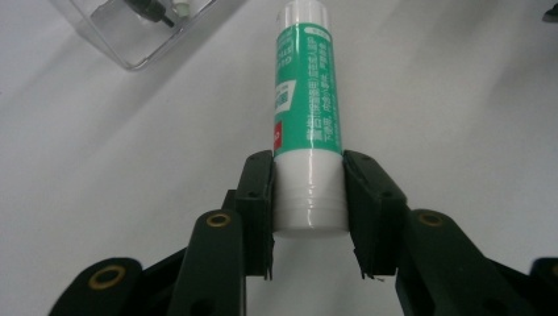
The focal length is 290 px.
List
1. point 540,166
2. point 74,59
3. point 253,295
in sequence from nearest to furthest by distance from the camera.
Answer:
point 253,295
point 540,166
point 74,59

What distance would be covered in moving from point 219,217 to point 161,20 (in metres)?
0.151

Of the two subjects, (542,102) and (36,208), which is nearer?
(36,208)

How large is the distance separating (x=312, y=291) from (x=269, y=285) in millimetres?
20

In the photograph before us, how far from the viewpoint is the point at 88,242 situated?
0.139 metres

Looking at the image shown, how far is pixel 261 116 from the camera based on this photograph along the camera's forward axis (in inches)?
6.40

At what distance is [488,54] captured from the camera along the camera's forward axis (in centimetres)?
17.8

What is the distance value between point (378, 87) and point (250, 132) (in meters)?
0.080

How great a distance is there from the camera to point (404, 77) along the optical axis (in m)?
0.172

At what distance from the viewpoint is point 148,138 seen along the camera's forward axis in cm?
15.8

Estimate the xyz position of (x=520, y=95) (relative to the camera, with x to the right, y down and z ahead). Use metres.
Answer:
(0.142, -0.037, 0.167)

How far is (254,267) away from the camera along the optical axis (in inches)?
2.86

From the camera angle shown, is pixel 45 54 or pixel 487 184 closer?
pixel 487 184

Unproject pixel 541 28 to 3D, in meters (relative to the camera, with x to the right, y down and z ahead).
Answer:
(0.170, -0.084, 0.184)

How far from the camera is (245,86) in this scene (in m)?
0.169

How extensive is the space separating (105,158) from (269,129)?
9.0 cm

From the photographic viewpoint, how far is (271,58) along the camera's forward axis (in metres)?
0.176

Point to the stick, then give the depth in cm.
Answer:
[308,99], 8.8 cm
